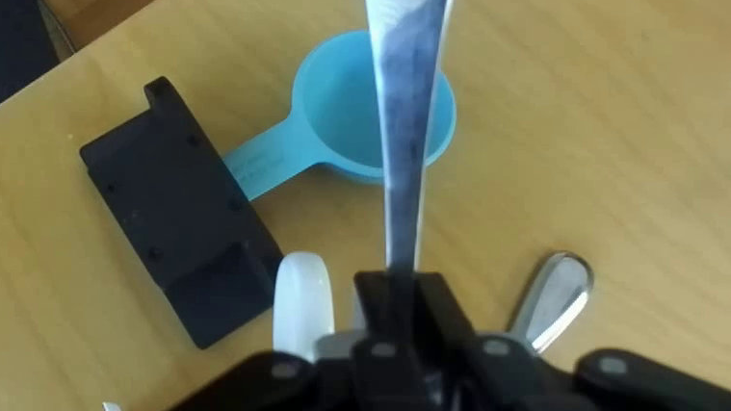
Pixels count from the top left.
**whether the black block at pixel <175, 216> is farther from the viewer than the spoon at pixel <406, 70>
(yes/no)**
yes

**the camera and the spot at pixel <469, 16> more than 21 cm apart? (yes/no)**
yes

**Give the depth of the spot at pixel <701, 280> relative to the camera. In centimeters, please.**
approximately 36.1 cm

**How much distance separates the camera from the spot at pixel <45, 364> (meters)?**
approximately 0.264 m

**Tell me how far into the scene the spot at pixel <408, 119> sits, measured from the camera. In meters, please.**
approximately 0.164 m

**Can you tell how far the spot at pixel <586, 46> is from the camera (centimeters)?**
approximately 39.4 cm

